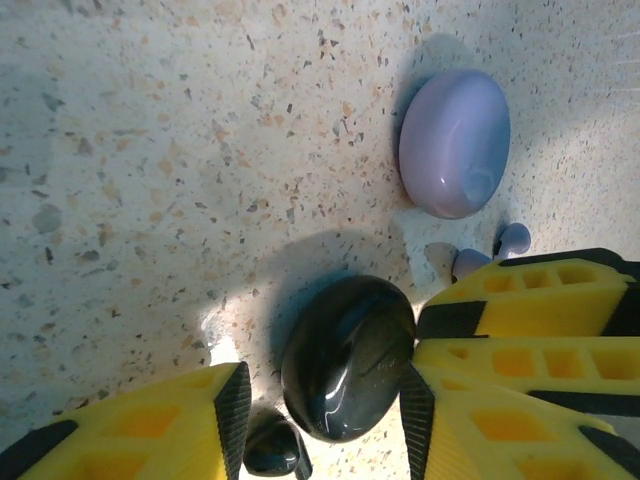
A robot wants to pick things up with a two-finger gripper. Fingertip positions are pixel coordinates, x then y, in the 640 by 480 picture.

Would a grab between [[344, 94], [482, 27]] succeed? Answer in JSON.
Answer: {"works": false, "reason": "slips"}

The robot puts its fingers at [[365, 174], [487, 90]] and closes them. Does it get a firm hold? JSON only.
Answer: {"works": true}

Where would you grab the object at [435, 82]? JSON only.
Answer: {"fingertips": [[427, 243], [448, 33]]}

